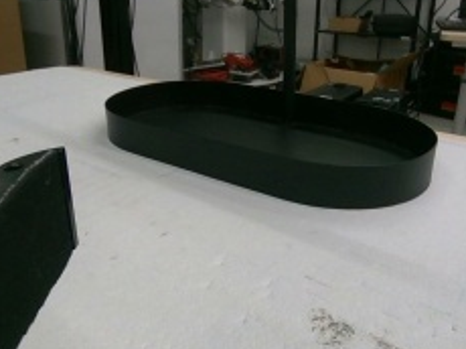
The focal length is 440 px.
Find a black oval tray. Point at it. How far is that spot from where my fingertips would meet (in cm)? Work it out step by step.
Where the fingertips would meet: at (263, 173), depth ≈ 11.2 cm
Black oval tray: at (221, 124), depth ≈ 44.2 cm
Ahead = object depth - fingertip depth = 44.2 - 11.2 = 33.0 cm
Right of the fingertips ≈ -1.6 cm
Down from the fingertips ≈ -2.9 cm
Total distance = √(ahead² + right² + down²) = √(33.0² + (-1.6)² + (-2.9)²) = 33.2 cm
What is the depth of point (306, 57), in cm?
357.5
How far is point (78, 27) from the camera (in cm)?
159.4
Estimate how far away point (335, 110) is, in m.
0.42
